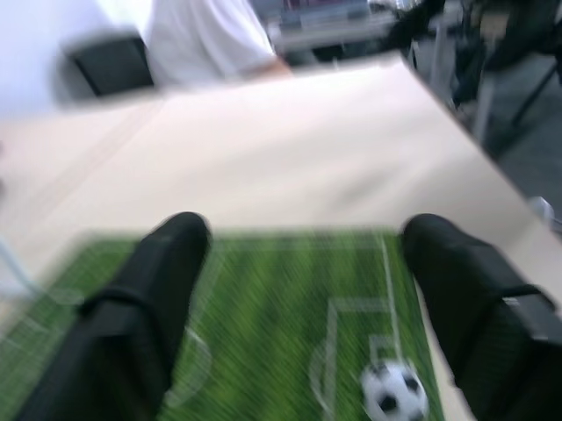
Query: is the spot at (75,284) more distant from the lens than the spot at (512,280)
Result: yes
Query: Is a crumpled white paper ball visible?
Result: no
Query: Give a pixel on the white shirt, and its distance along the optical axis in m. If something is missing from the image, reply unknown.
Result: (206,39), 0.91 metres
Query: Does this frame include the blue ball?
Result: no
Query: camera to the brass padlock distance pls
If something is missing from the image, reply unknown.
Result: unknown
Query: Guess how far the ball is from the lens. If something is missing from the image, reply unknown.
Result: around 0.13 metres
